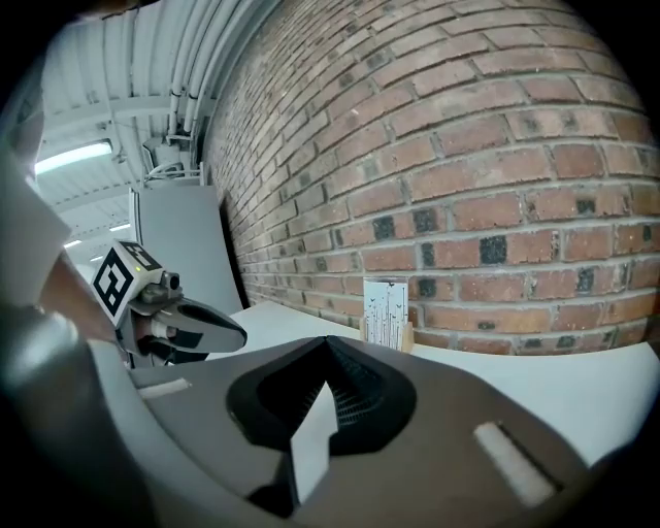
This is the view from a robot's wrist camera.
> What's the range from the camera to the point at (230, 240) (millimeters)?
Its depth is about 1036 millimeters.
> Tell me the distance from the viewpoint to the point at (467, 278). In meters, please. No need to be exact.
Depth: 0.20 meters.
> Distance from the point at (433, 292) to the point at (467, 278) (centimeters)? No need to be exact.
Best guess: 6 centimeters.
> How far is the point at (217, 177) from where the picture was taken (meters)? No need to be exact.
1.06 meters.
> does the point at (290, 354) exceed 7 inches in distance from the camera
no
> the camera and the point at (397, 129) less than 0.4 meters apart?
yes
